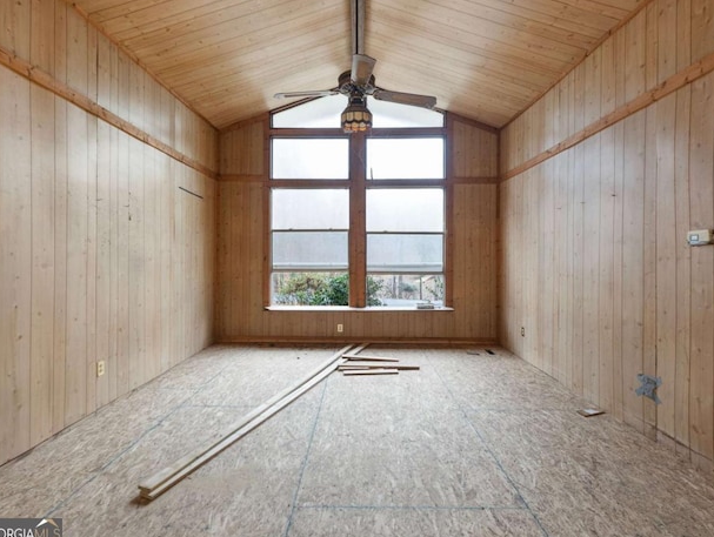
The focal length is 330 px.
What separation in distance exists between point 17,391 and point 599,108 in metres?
4.78

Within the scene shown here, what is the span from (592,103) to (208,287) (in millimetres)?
4831

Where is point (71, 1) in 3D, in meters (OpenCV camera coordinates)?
(-2.09, -1.95, 2.37)

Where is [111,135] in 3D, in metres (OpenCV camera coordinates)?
(-2.11, -1.14, 2.80)

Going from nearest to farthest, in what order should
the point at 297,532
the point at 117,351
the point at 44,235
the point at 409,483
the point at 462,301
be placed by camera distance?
1. the point at 297,532
2. the point at 409,483
3. the point at 44,235
4. the point at 117,351
5. the point at 462,301

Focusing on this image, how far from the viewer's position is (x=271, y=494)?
1.79m

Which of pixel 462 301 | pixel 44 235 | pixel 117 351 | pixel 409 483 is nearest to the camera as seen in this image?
pixel 409 483

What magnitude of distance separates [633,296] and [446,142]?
3.28 meters

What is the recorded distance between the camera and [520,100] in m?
3.97

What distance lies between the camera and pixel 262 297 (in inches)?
193

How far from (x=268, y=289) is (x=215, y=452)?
116 inches

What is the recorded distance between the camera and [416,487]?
185 centimetres

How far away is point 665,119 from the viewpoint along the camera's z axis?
224 centimetres

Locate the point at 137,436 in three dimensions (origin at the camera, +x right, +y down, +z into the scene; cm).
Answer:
(-156, 119, 235)

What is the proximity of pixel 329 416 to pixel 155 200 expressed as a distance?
2.79 metres

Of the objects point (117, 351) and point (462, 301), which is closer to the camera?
point (117, 351)

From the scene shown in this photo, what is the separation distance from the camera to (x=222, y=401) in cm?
295

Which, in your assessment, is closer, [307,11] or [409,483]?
[409,483]

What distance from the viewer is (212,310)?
4.78 meters

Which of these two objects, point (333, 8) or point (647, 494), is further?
point (333, 8)

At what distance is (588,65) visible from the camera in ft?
9.70

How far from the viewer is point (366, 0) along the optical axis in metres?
3.06

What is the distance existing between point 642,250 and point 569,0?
1962 mm
